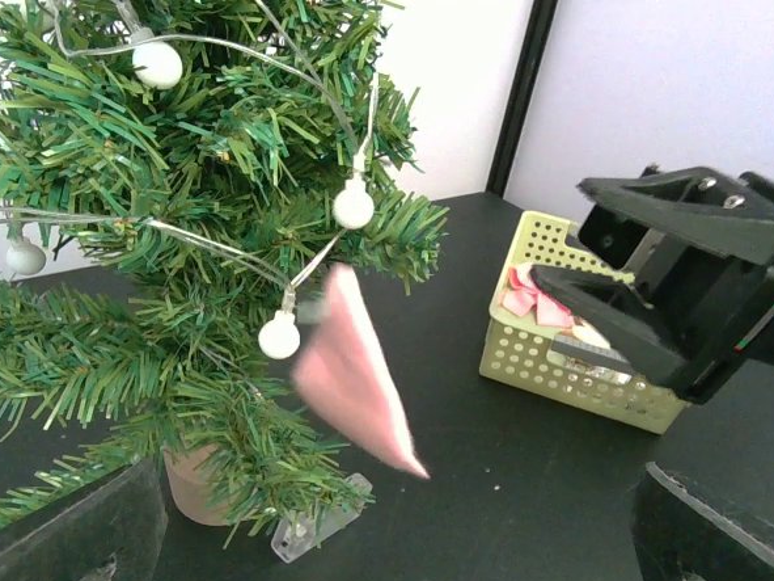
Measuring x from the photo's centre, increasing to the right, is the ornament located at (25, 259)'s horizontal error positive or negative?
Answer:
negative
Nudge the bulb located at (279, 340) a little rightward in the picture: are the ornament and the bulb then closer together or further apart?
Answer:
further apart
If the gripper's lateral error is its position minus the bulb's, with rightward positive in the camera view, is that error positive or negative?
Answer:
positive
